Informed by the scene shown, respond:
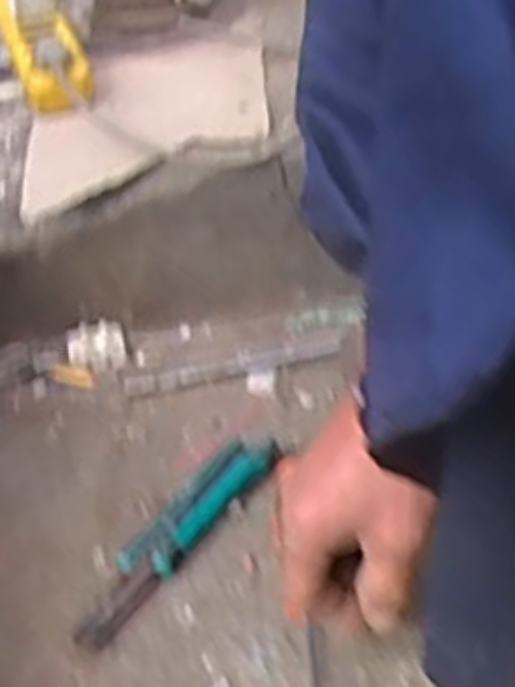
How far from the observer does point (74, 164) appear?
32.53 inches

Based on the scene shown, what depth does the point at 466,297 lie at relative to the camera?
0.266m

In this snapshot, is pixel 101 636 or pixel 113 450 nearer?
pixel 101 636

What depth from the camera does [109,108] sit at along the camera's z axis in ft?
2.876

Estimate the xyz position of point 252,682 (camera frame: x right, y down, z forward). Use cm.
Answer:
(-0.2, 18.3, 59.1)

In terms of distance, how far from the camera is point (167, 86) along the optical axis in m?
0.916

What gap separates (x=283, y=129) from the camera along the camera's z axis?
840 mm

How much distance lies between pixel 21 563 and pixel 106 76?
0.431 m

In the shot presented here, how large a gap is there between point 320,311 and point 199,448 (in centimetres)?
19.3

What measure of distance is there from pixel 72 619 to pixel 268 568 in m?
0.121

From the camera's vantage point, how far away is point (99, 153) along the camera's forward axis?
2.735 ft

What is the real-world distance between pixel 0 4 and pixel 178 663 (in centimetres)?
62.1

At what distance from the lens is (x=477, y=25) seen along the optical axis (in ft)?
0.820

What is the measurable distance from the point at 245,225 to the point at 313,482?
0.363 meters

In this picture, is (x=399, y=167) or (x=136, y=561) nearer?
(x=399, y=167)

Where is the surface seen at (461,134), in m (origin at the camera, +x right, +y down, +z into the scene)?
(0.053, -0.054, 0.262)

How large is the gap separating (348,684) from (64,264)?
16.78 inches

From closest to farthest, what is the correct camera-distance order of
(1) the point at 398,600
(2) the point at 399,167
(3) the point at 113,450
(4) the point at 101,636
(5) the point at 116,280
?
(2) the point at 399,167 < (1) the point at 398,600 < (4) the point at 101,636 < (3) the point at 113,450 < (5) the point at 116,280

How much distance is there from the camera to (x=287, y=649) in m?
0.599

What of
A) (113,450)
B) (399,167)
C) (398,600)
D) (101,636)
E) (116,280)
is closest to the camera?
(399,167)

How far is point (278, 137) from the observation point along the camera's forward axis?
827mm

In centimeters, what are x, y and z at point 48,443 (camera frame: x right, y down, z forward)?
(-15.4, 7.3, 79.4)

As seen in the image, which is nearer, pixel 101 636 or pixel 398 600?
pixel 398 600
